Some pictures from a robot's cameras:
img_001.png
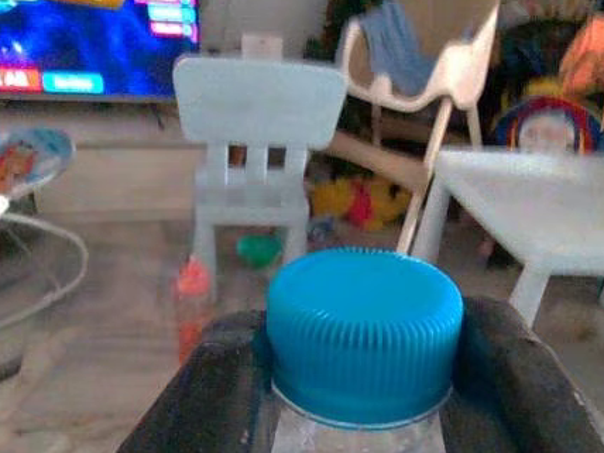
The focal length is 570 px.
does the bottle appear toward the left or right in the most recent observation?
Left.
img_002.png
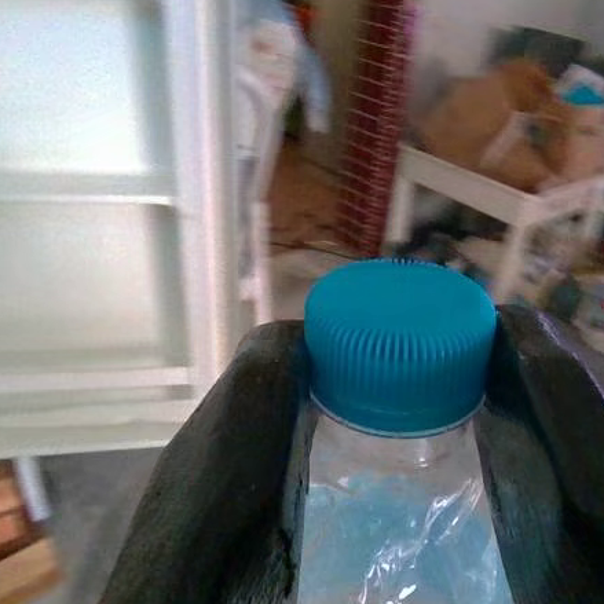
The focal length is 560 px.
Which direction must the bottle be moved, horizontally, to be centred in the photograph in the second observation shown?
Left.
